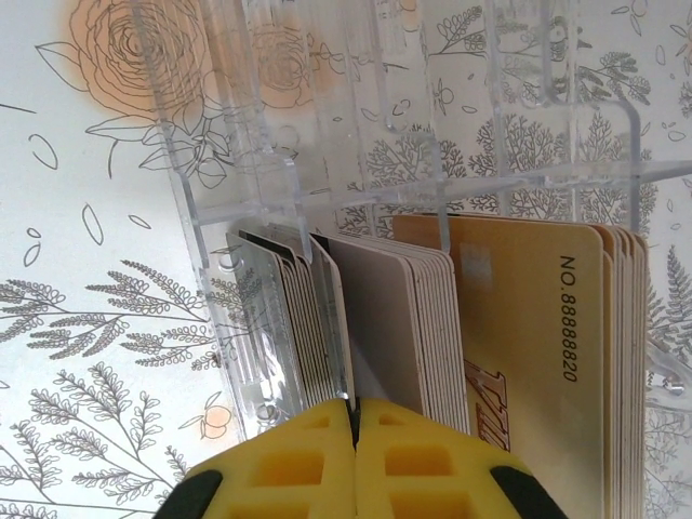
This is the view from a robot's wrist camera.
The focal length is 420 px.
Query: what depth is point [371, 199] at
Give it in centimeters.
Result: 15.9 cm.
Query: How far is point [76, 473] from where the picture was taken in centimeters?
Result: 14.6 cm.
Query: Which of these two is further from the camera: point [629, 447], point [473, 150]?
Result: Point [473, 150].
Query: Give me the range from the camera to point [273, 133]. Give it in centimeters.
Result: 14.4 cm.
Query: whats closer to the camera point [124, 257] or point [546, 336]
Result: Point [546, 336].
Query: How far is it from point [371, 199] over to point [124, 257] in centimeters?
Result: 8.7 cm.
